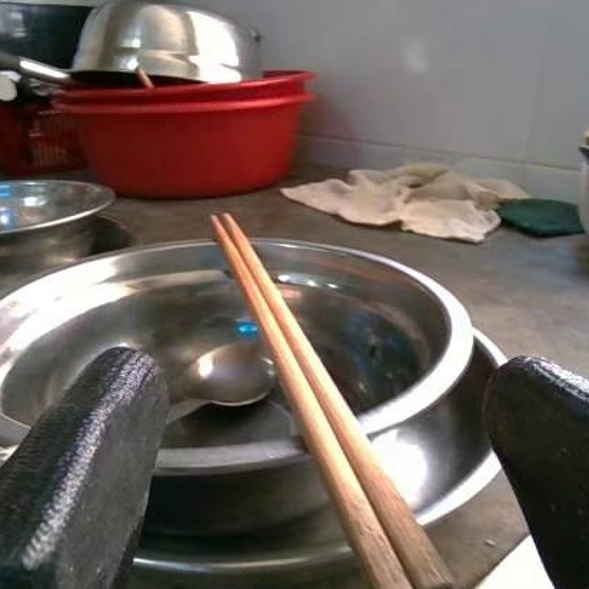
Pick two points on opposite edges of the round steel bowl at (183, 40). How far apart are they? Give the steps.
Physical size ≈ 17.9 cm
Opposite edges: (79, 40), (258, 40)
Size in pixels = 258 − 79 = 179 px
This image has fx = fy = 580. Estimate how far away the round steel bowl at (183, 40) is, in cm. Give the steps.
Depth = focal length × physical size / size in pixels = 580 × 17.9 / 179 = 58.0 cm
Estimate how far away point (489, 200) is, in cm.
50.5
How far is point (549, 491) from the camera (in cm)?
8.1
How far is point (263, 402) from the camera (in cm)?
22.5
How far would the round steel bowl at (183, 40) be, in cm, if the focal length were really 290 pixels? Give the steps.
Depth = focal length × physical size / size in pixels = 290 × 17.9 / 179 = 29.0 cm
